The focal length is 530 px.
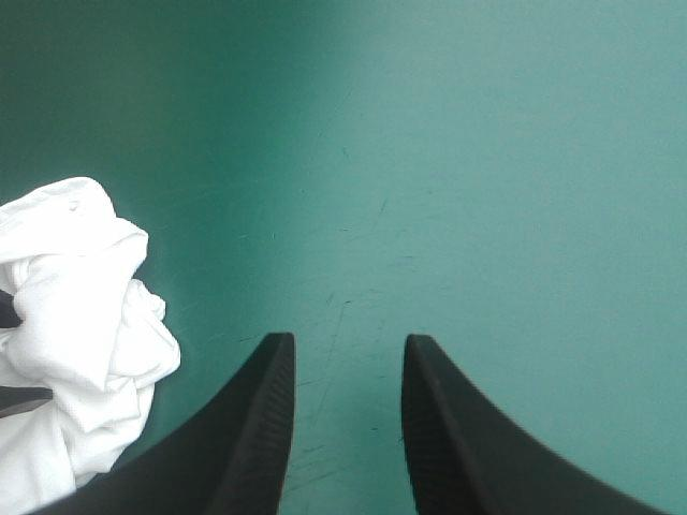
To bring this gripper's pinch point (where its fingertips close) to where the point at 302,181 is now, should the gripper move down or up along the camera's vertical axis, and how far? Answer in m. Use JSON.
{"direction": "up", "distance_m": 0.073}

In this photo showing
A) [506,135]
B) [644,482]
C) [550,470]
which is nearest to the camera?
[550,470]

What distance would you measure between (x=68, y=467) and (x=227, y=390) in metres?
0.322

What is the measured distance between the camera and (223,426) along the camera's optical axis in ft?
0.263

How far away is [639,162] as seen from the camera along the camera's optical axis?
1.332ft

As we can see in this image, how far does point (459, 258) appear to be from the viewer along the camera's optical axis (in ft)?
1.294

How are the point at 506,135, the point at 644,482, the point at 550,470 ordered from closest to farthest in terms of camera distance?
the point at 550,470
the point at 644,482
the point at 506,135

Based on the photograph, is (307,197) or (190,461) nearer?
(190,461)

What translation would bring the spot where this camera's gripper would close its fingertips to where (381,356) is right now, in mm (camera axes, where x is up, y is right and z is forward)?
(-56, 27, 255)

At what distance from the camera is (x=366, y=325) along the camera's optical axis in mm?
385

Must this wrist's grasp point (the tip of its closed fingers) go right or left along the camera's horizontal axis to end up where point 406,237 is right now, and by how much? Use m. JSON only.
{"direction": "right", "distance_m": 0.047}

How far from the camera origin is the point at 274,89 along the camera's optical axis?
1.464ft

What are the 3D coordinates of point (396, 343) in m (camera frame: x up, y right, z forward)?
(-0.080, 0.039, 0.379)

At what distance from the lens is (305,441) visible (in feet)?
1.197

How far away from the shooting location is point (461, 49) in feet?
1.466

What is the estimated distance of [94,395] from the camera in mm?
365

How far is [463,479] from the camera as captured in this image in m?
0.069

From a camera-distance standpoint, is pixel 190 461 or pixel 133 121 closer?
pixel 190 461

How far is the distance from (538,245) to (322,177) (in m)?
0.171

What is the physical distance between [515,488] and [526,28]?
1.489ft

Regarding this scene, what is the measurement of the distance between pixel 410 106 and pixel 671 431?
295mm

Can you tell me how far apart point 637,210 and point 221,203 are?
1.029 feet

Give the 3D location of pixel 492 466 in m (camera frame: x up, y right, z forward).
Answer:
(-0.031, 0.020, 0.070)

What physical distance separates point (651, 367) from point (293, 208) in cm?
27.5

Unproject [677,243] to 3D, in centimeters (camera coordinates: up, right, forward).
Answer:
(-0.7, 24.1, 38.5)

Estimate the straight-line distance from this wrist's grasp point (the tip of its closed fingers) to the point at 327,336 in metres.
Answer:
0.266
